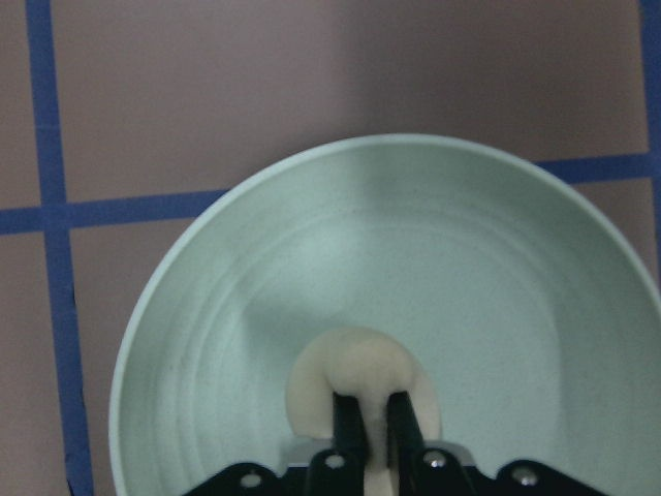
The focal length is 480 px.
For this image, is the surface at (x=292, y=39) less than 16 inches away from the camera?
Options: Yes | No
Yes
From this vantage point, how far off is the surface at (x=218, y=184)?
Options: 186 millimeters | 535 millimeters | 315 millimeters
186 millimeters
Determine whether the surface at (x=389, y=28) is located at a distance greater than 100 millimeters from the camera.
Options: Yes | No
Yes
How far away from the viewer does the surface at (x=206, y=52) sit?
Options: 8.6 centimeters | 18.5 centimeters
18.5 centimeters
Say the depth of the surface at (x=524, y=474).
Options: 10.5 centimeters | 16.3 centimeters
10.5 centimeters
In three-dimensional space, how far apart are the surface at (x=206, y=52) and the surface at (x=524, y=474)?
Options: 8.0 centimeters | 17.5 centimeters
17.5 centimeters
